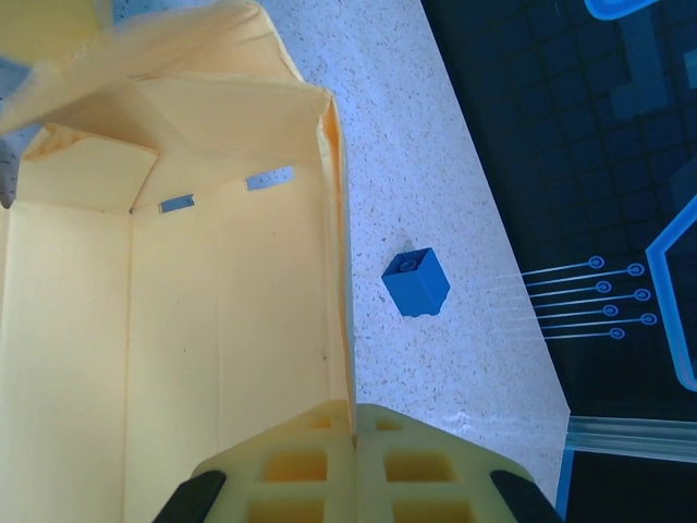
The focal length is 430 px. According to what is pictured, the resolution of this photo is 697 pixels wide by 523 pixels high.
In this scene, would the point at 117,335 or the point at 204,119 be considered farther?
the point at 117,335

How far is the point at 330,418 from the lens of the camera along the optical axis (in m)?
0.082

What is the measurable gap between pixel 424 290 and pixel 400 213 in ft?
0.259

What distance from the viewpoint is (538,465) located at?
19.81 inches

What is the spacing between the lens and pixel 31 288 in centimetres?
14.3

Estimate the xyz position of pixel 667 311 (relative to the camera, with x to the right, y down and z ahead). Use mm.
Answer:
(391, 56, 521)

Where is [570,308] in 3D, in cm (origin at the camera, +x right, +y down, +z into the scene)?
(30.1, 5.9, 58.0)

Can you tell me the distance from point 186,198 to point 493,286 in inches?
15.96

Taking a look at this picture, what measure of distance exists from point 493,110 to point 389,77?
0.607 feet

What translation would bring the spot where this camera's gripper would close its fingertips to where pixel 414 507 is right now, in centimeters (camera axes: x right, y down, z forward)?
(0.8, -0.1, -3.4)

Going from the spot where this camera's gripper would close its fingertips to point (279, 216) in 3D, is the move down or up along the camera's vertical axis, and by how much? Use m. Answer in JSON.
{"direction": "up", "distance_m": 0.050}

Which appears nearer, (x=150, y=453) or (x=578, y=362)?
(x=150, y=453)

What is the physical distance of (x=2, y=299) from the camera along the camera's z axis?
0.137 metres

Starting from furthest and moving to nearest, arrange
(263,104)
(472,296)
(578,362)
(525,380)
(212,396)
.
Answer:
(578,362) → (525,380) → (472,296) → (212,396) → (263,104)

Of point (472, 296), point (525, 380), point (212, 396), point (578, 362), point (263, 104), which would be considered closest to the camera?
point (263, 104)

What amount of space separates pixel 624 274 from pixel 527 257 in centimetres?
11.4

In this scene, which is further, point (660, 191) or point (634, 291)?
point (634, 291)

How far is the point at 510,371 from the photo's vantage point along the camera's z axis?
48.3 centimetres

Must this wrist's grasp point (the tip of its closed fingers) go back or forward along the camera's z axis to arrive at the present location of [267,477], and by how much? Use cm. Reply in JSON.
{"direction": "back", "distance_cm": 2.5}

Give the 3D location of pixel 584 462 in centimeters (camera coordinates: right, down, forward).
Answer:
(34.9, 29.3, 62.8)

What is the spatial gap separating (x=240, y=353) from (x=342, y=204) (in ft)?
0.235

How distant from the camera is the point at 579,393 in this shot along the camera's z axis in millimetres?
640

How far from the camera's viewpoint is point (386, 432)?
7.7cm

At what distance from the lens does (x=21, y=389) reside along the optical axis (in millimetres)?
137

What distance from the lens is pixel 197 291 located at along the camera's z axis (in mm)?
144

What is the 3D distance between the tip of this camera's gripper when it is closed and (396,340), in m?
0.231

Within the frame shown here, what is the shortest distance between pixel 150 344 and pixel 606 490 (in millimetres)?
665
